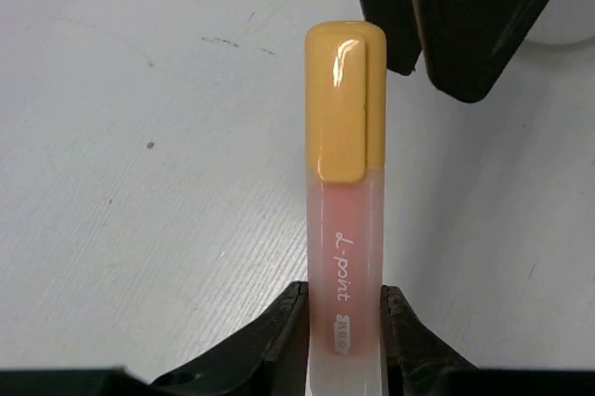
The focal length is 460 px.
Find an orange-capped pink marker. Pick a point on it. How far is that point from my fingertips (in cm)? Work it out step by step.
Where the fingertips would meet: pixel (346, 295), depth: about 14.9 cm
Orange-capped pink marker: pixel (344, 193), depth: about 13.2 cm
Ahead = object depth - fingertip depth = 13.2 - 14.9 = -1.7 cm
Right of the fingertips: about 0.0 cm
Down from the fingertips: about -3.1 cm
Distance = sqrt(ahead^2 + right^2 + down^2) = sqrt((-1.7)^2 + 0.0^2 + (-3.1)^2) = 3.5 cm
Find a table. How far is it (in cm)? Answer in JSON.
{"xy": [139, 193], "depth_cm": 36.9}
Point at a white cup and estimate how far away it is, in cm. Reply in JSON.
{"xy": [588, 18], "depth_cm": 34.5}
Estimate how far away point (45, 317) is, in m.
0.350
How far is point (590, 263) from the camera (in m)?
0.365
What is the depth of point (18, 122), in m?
0.379
